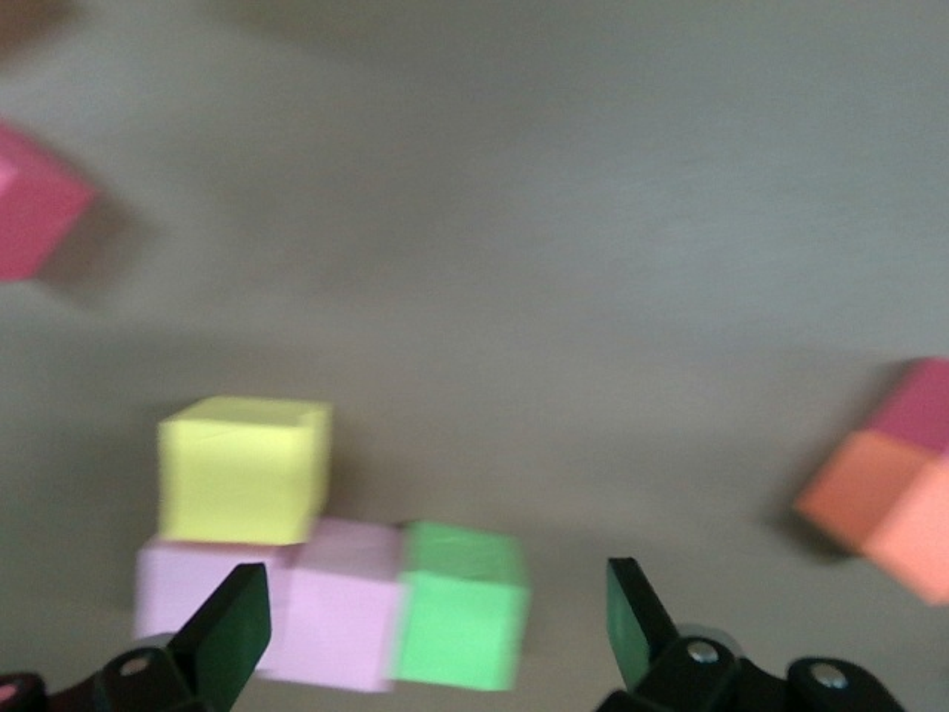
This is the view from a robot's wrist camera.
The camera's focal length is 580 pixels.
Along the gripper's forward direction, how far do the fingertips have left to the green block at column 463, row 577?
Roughly 4.6 inches ahead of the tips.
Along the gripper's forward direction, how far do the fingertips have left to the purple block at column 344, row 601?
Roughly 4.3 inches ahead of the tips.
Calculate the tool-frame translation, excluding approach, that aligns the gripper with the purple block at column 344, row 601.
Shift 2.1 inches to the left and 2.8 inches down.
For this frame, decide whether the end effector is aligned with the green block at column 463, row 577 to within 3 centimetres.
No.
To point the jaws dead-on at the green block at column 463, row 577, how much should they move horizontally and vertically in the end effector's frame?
To center the green block at column 463, row 577 on the tool axis, the gripper moves 0.2 inches to the right and 2.5 inches down.
